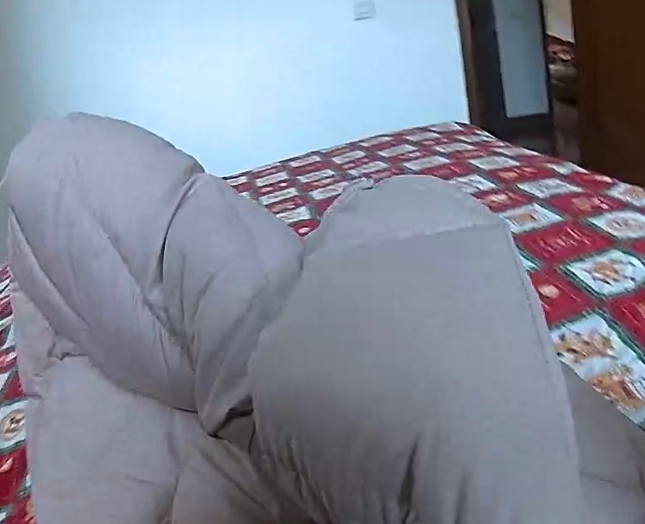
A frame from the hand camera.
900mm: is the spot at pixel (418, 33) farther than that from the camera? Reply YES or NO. YES
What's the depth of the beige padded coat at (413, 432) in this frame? approx. 70mm
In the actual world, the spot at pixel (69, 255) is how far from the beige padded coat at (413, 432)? approx. 169mm
